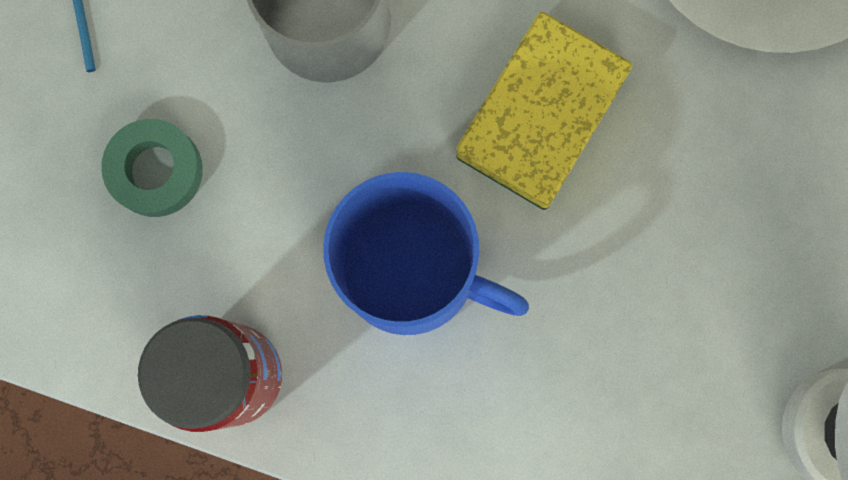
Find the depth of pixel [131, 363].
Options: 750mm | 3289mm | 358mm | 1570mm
750mm
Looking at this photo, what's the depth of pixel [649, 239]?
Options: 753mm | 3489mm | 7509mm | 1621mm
753mm
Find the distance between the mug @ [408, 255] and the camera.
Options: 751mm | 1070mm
751mm
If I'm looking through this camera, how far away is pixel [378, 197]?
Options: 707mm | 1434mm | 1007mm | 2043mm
707mm
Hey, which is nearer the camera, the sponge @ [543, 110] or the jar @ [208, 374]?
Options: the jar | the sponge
the jar
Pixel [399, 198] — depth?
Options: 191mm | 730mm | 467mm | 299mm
730mm
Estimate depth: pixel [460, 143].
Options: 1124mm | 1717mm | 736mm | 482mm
736mm
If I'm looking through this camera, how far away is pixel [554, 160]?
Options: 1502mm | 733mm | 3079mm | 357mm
733mm
